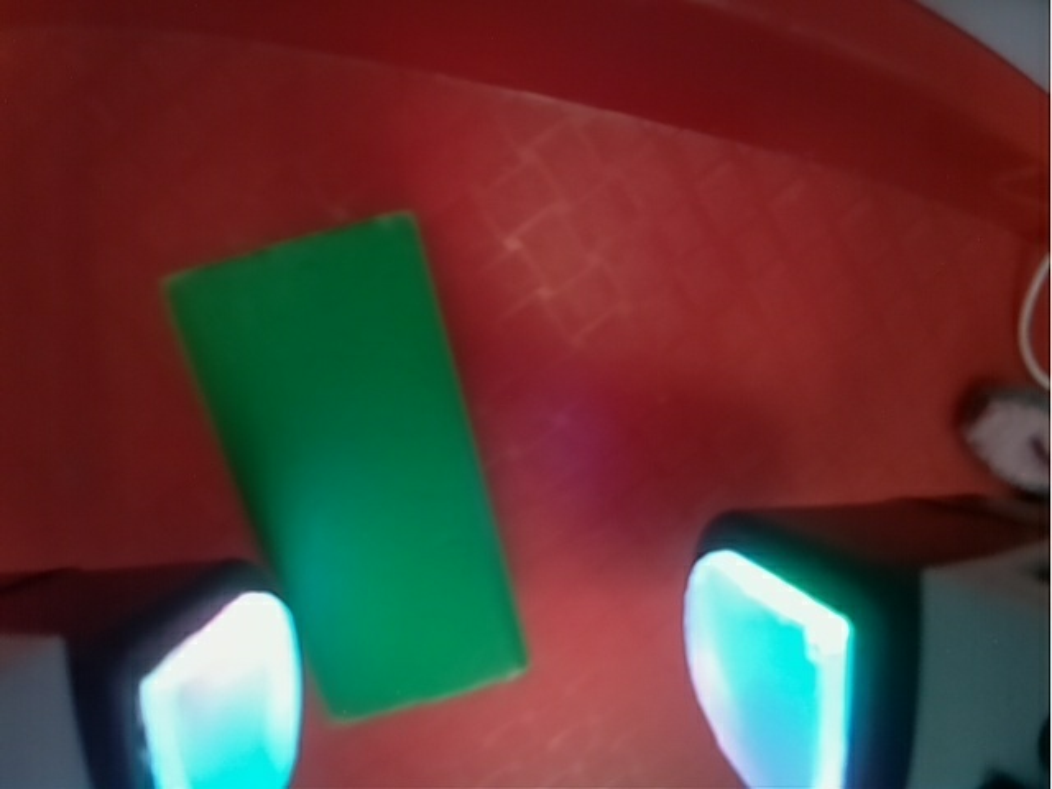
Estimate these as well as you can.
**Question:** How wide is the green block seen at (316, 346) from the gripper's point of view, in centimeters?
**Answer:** roughly 3.4cm

